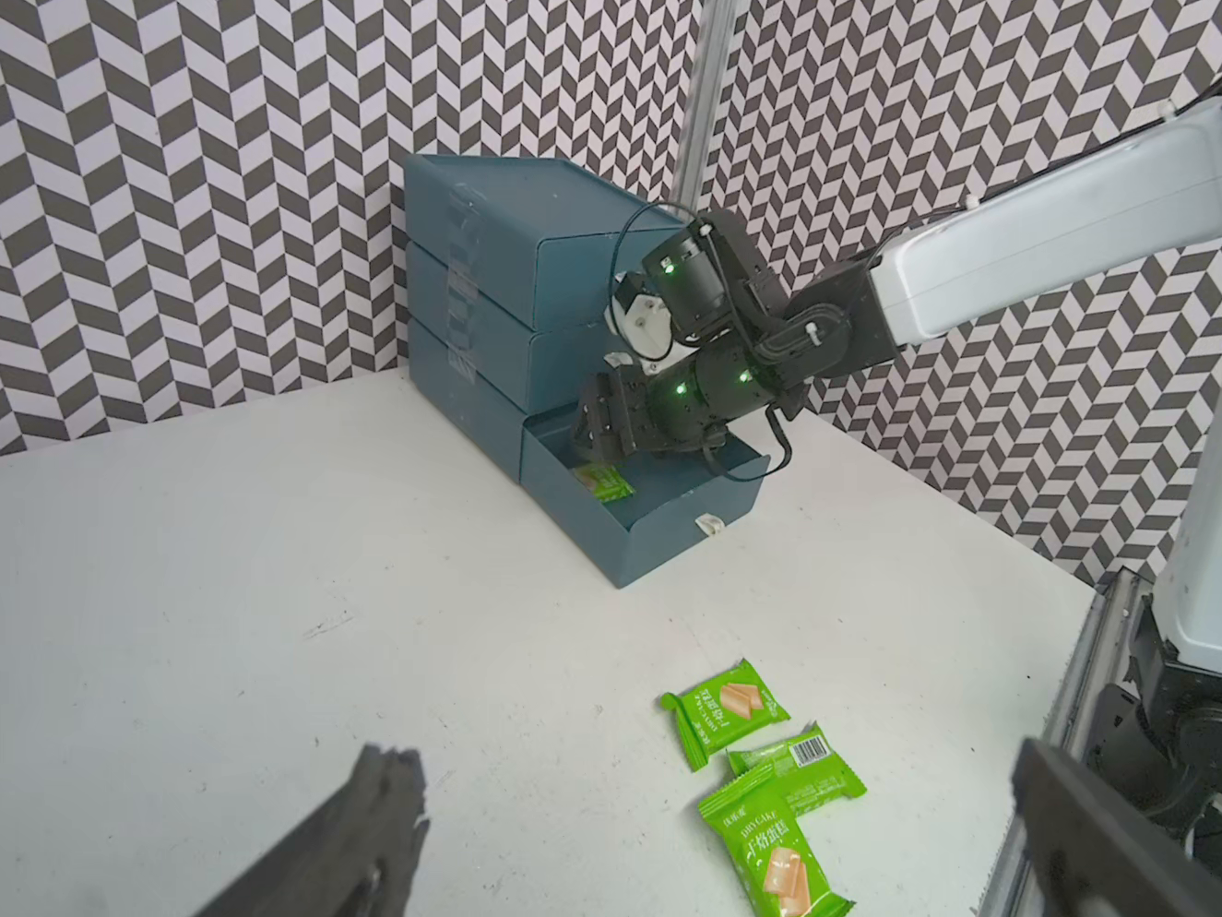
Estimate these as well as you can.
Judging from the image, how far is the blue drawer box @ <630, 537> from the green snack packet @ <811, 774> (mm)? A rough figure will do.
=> About 201 mm
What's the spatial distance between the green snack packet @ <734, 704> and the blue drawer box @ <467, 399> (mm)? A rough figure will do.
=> About 363 mm
